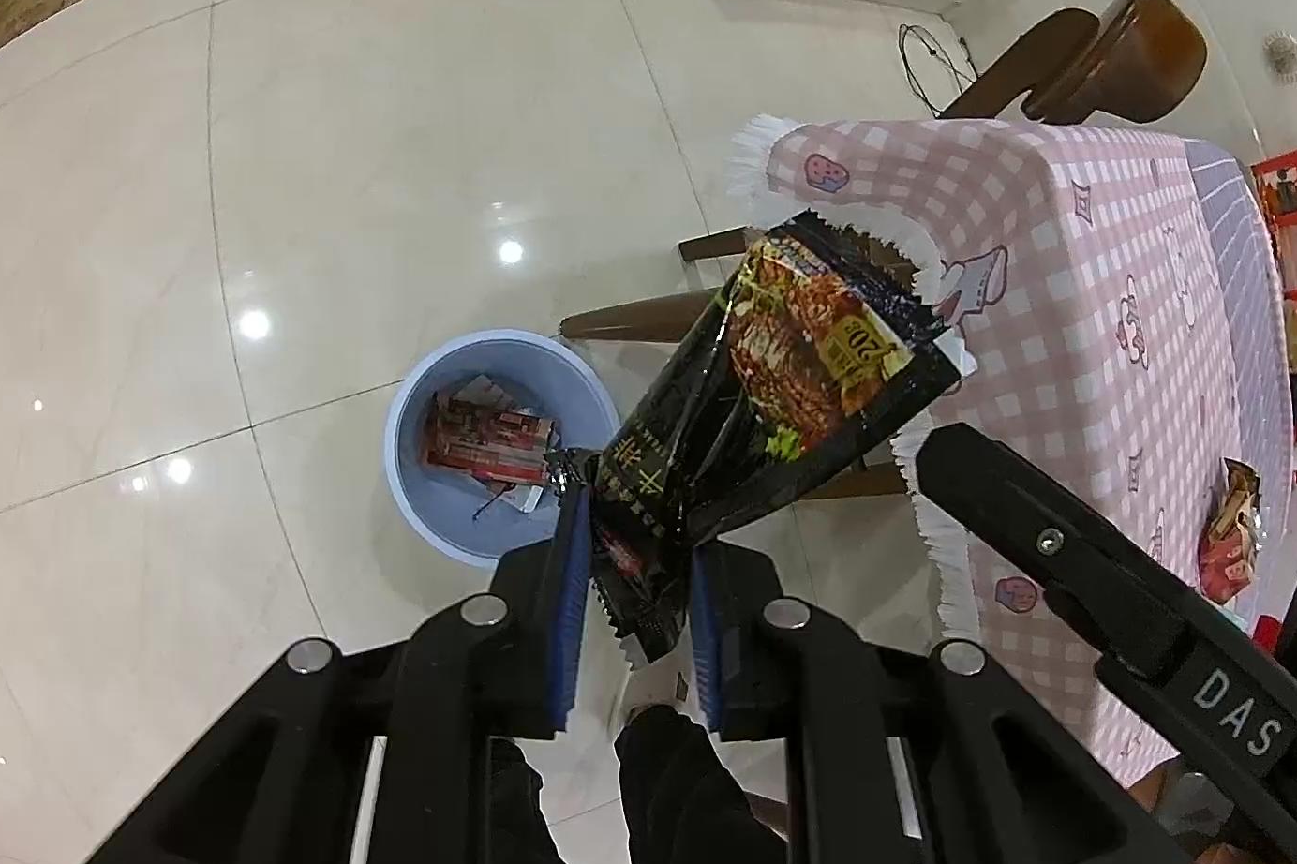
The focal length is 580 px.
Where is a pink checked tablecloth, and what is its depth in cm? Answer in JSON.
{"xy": [1101, 305], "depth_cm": 21.5}
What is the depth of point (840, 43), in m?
1.179
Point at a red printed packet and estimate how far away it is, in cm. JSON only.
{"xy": [487, 438], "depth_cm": 76.5}
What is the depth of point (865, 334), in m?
0.091
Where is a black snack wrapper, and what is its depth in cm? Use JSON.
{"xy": [782, 399], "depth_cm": 10.1}
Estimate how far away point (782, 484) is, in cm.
9.6
